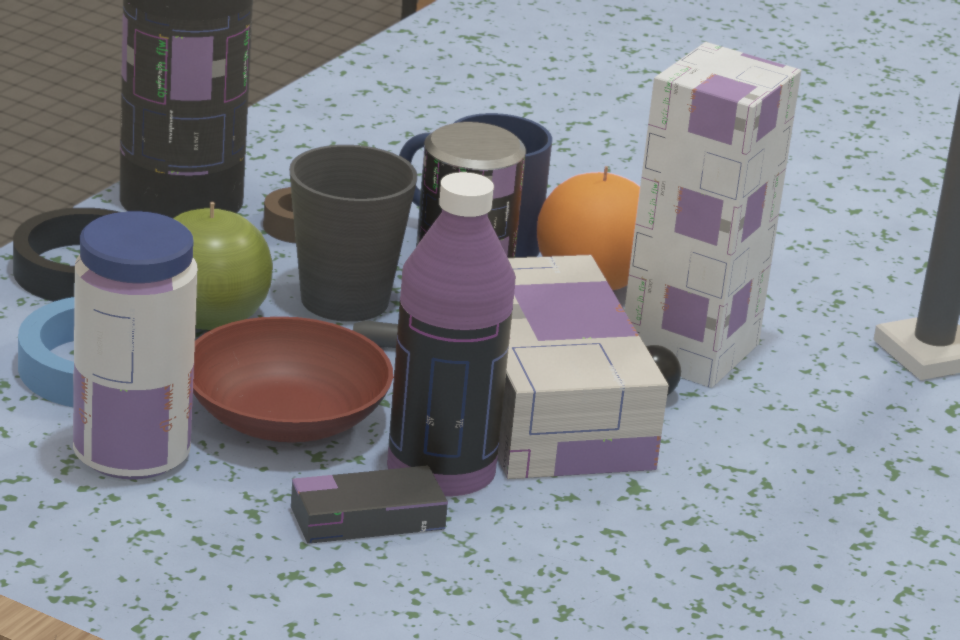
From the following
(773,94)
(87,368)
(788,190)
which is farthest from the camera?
(788,190)

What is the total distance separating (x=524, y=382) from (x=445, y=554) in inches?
4.77

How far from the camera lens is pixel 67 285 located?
171.0cm

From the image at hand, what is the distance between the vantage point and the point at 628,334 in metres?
1.618

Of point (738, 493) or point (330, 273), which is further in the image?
point (330, 273)

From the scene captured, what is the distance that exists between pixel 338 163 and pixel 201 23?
13.2cm

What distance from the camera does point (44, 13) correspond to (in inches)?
160.03

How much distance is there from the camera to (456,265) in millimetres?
1489

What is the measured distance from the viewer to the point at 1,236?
3.409 meters

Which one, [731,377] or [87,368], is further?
[731,377]

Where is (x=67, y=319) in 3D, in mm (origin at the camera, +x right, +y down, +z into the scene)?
(-262, 0, 1665)

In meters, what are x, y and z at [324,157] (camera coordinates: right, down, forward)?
(-0.103, -0.108, 1.738)

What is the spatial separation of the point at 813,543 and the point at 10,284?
0.563 metres

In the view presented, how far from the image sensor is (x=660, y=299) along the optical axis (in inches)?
66.30

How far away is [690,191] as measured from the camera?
1.641 m

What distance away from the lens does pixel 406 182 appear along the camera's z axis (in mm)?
1726

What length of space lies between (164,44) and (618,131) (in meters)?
0.418
